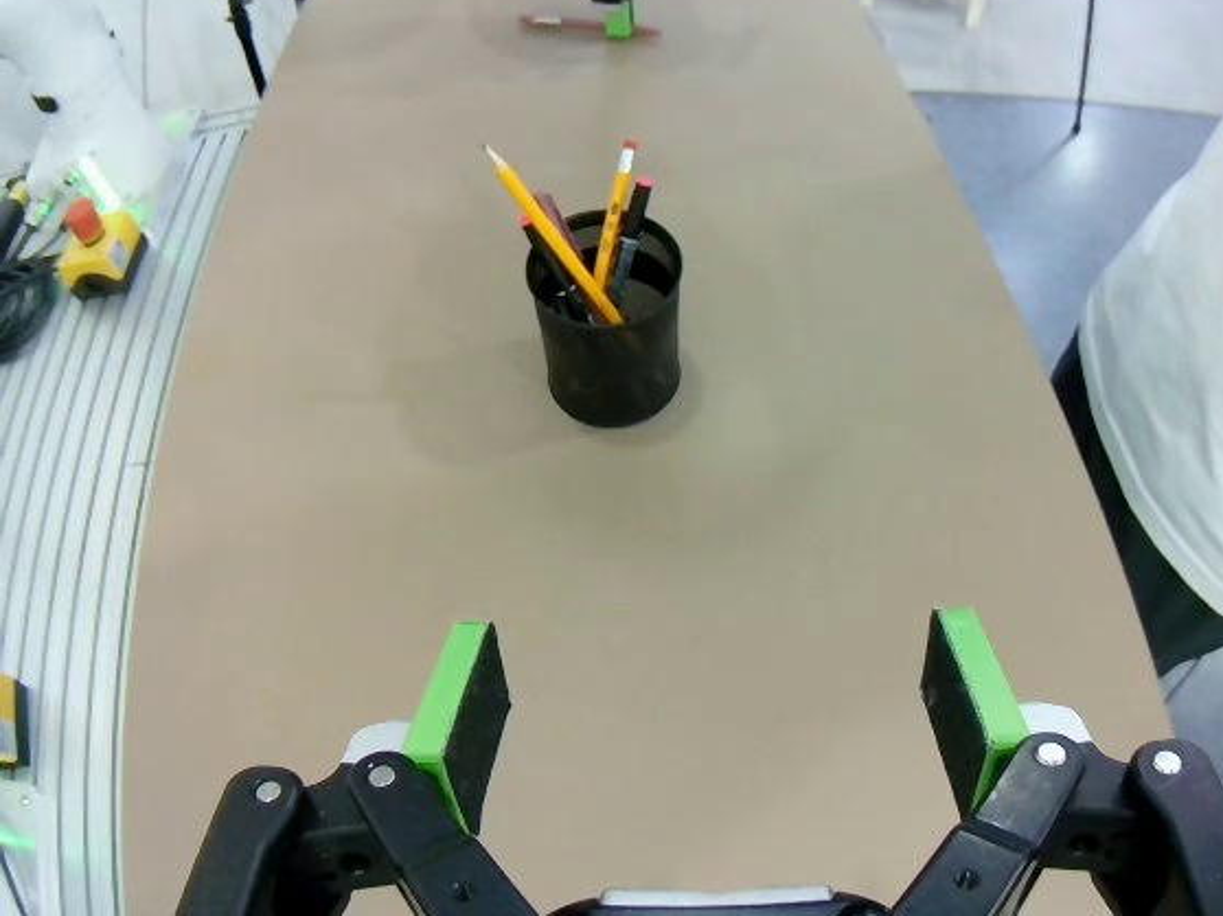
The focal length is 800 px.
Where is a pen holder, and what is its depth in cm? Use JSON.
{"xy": [616, 373], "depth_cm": 43.0}
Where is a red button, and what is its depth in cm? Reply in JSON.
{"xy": [84, 224], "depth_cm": 62.3}
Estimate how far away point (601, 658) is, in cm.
39.8
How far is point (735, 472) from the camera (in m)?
0.459
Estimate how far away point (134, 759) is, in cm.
34.3
